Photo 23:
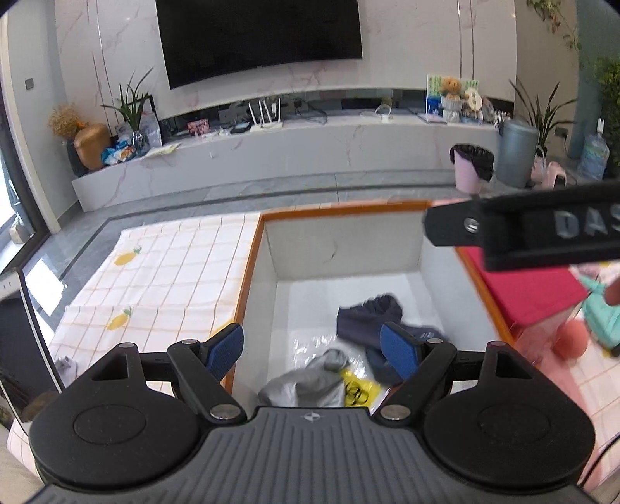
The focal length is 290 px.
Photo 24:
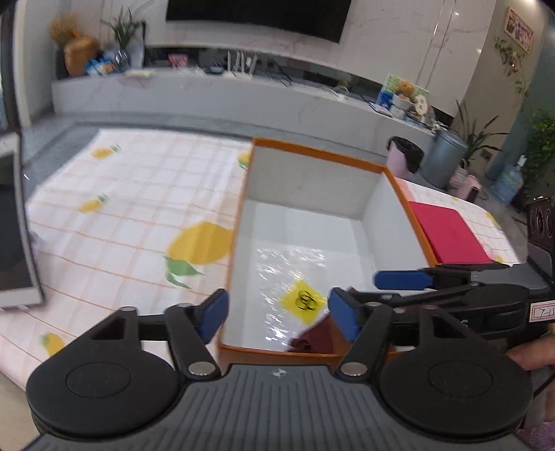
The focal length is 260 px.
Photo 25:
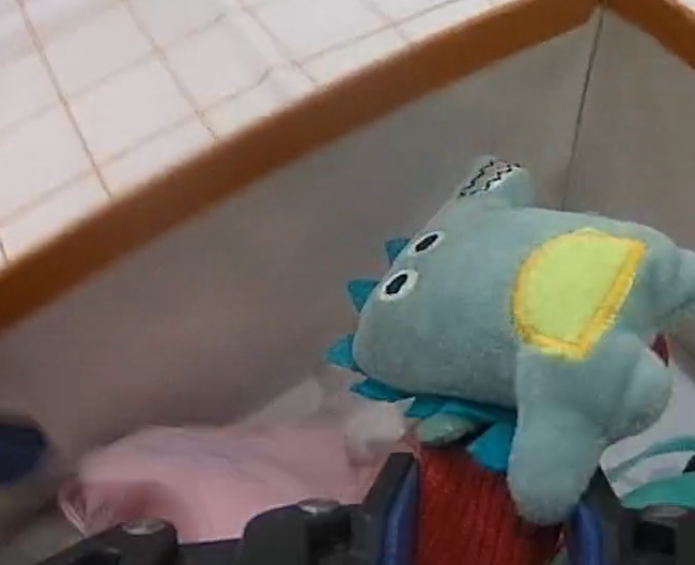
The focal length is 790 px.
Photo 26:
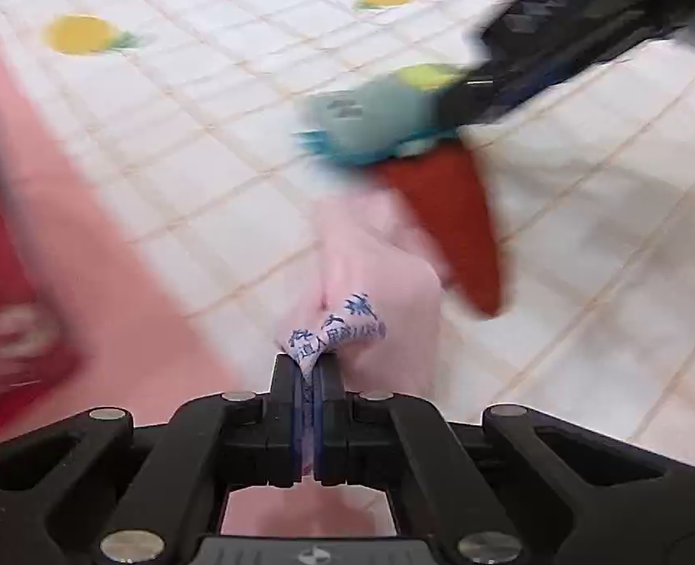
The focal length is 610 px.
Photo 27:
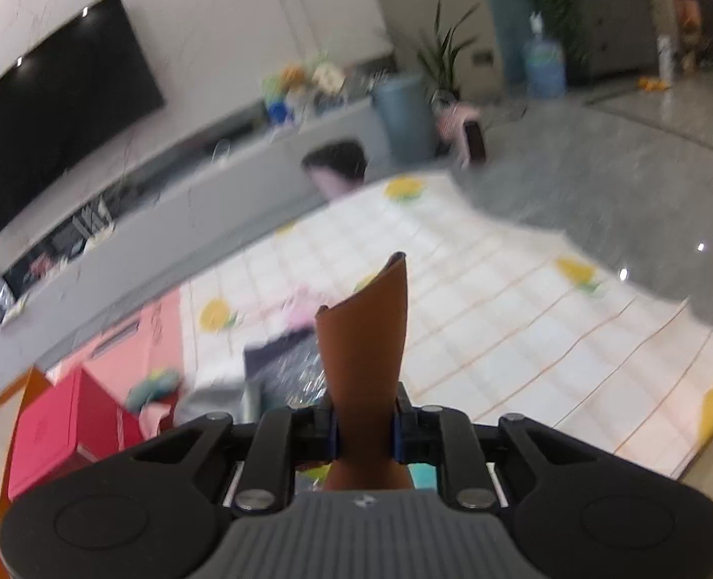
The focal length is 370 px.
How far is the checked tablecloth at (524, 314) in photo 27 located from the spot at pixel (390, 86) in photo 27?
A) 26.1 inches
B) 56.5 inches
B) 56.5 inches

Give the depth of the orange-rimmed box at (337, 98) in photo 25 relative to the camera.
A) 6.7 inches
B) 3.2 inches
A) 6.7 inches

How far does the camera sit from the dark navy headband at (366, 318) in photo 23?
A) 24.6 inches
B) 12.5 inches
B) 12.5 inches

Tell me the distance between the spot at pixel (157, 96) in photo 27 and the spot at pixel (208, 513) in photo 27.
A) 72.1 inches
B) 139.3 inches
A) 72.1 inches

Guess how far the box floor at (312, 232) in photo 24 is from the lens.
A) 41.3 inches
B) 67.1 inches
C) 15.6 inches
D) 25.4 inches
C) 15.6 inches

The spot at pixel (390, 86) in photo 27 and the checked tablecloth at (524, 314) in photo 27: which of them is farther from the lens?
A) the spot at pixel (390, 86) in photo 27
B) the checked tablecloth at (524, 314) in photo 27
A) the spot at pixel (390, 86) in photo 27

